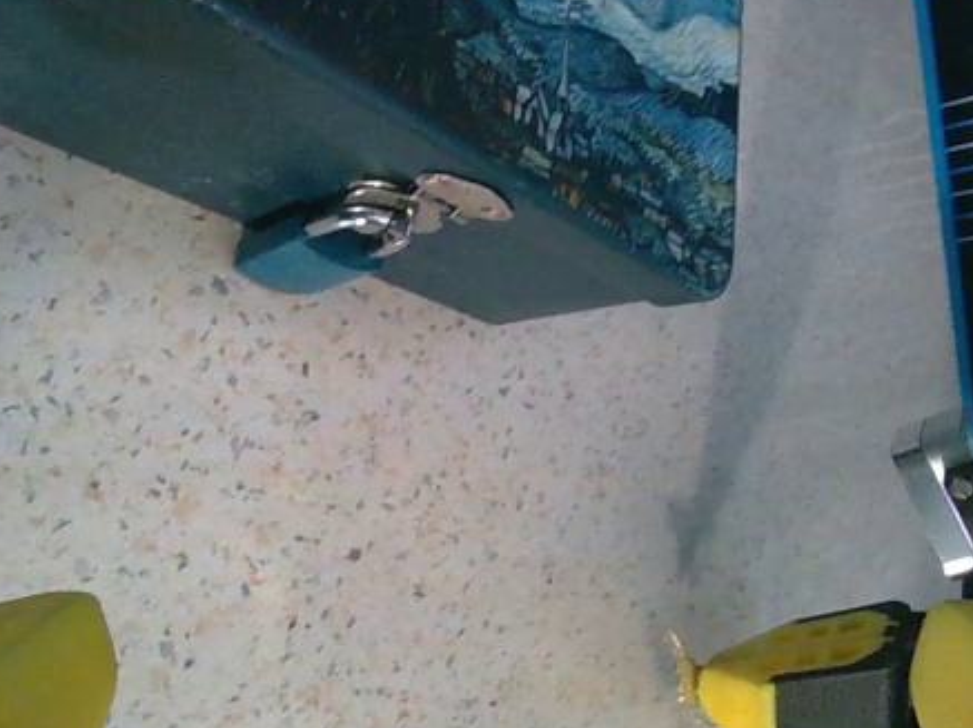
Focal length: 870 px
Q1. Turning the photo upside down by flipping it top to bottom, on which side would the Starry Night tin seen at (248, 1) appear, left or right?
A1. Left

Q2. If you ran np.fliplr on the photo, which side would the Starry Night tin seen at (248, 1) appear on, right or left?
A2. Right

